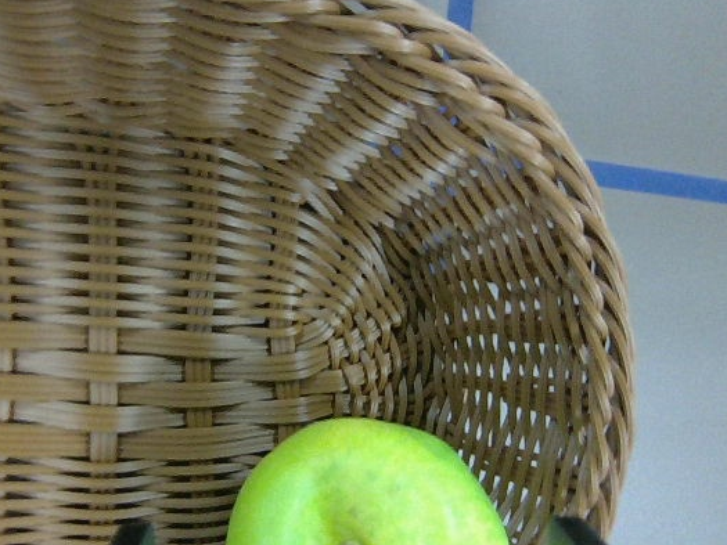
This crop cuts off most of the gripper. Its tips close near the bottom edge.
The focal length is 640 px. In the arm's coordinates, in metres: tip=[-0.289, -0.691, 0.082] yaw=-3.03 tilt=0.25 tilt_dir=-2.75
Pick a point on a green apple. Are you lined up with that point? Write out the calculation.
Green apple: pixel (369, 544)
Spot straight below the gripper: (325, 508)
Offset right in the picture: about 0.011 m
Offset up in the picture: about -0.009 m
Picture right, in the arm's axes = (cos(yaw), sin(yaw)) = (cos(-3.03), sin(-3.03)) = (-0.994, -0.111)
Picture up, in the arm's axes = (-sin(yaw), cos(yaw)) = (0.111, -0.994)
Move = offset right * picture right + offset up * picture up = 0.011 * (-0.994, -0.111) + (-0.009) * (0.111, -0.994) = (-0.012, 0.008) m
Target = tip + move = (-0.289, -0.691) + (-0.012, 0.008) = (-0.301, -0.683) m
Distance to move = sqrt((-0.012)^2 + 0.008^2) = 0.014 m
Lined up (within 0.02 m)? 0.014 < 0.02, so yes
